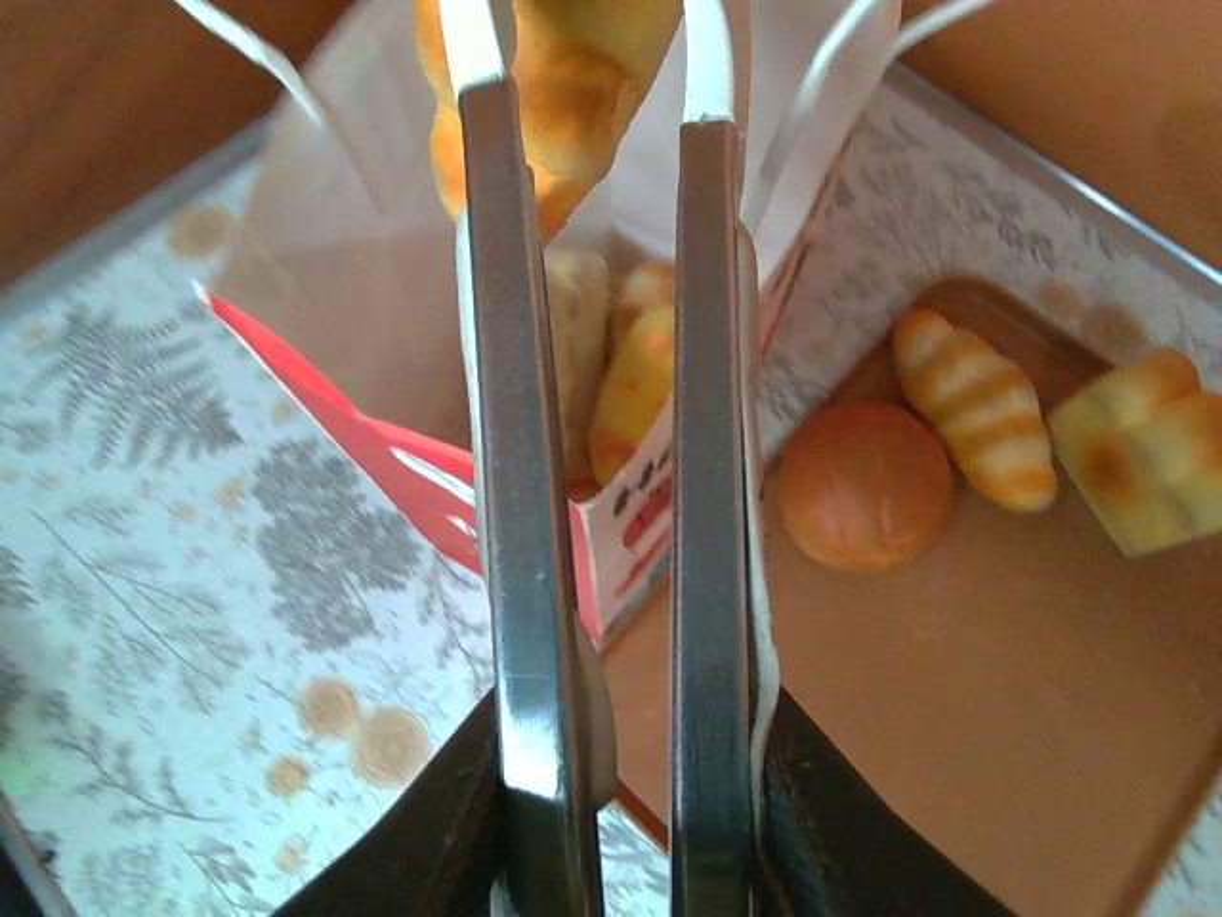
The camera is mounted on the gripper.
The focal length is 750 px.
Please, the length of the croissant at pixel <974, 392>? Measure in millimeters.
131mm
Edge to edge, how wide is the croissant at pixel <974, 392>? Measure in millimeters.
56mm
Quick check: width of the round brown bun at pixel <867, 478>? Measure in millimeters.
92mm
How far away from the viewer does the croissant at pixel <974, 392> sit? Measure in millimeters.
409mm
